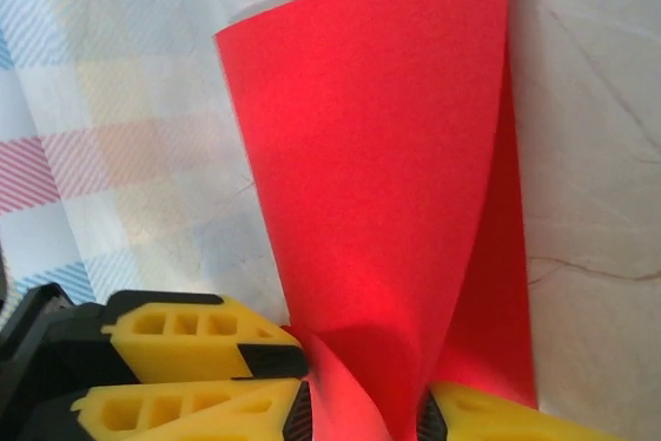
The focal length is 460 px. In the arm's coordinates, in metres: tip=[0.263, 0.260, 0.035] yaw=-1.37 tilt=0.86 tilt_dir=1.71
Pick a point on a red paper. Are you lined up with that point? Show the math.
Red paper: pixel (370, 86)
Going straight down, the gripper lands at: (439, 354)
Offset right in the image ≈ -0.024 m
Offset up in the image ≈ 0.057 m
Image right, in the arm's axes = (cos(yaw), sin(yaw)) = (cos(-1.37), sin(-1.37)) = (0.199, -0.980)
Image up, in the arm's axes = (-sin(yaw), cos(yaw)) = (0.980, 0.199)
Move = offset right × image right + offset up × image up = -0.024 × (0.199, -0.980) + 0.057 × (0.980, 0.199) = (0.051, 0.035) m
Target = tip + move = (0.263, 0.260) + (0.051, 0.035) = (0.314, 0.295) m
Distance to move = √(0.051² + 0.035²) = 0.062 m
Lined up (within 0.02 m)? 0.062 ≥ 0.02, so no
